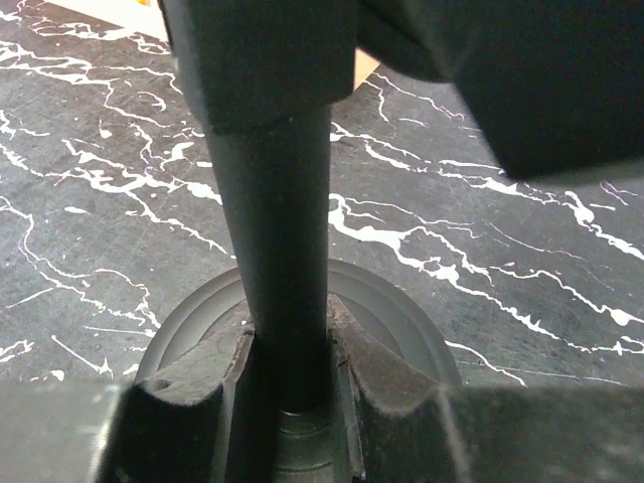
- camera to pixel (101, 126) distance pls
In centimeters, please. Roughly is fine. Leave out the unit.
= 25
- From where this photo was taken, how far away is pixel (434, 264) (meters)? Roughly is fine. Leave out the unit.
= 0.20
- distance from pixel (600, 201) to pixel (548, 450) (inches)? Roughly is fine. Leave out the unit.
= 9
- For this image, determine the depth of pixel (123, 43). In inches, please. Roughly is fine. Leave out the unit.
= 12
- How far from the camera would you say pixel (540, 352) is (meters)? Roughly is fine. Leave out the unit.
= 0.17
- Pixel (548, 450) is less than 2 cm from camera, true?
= no
